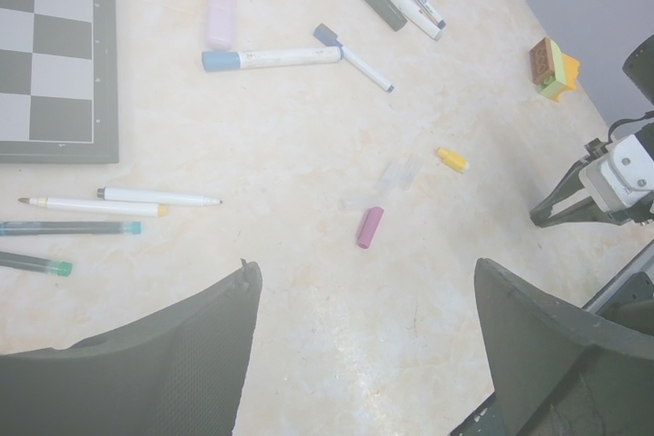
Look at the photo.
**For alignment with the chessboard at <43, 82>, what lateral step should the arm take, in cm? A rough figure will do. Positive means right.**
-23

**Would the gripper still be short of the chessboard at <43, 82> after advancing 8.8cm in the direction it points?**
Yes.

